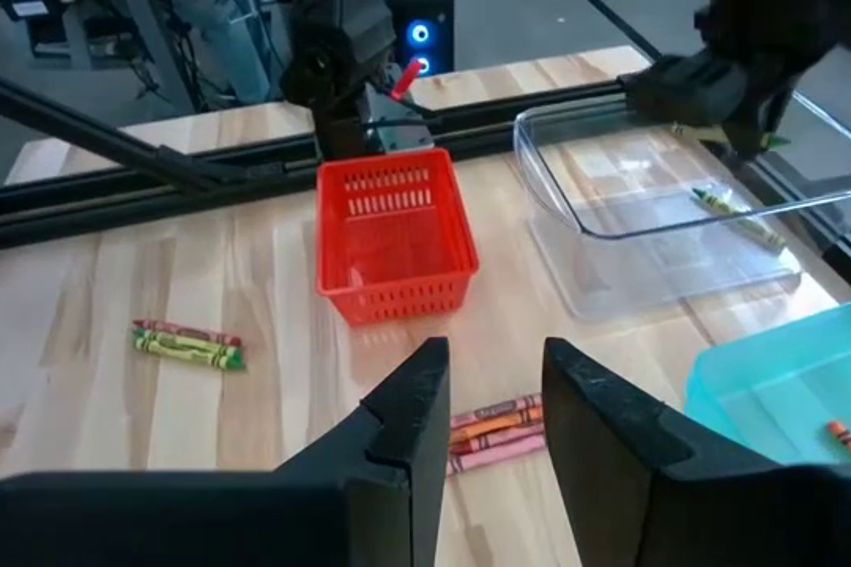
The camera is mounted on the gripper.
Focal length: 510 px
Q1. Suppose the red crayon at x=156, y=325 were carried across to the other side of the gripper. Would the gripper then be to the left of it, as the camera sees it?
A1. yes

Q2. If the left and right halves of the photo were swapped, would the red crayon at x=156, y=325 end up in the right half?
A2. yes

Q3. Which has less clearance from the photo's bottom edge, the yellow-green crayon at x=714, y=203 or the red crayon at x=156, y=325?
A3. the red crayon

Q4. If the frame stays fixed, which way must the picture move to put the yellow-green crayon at x=714, y=203 in the centre, left or right?
A4. left

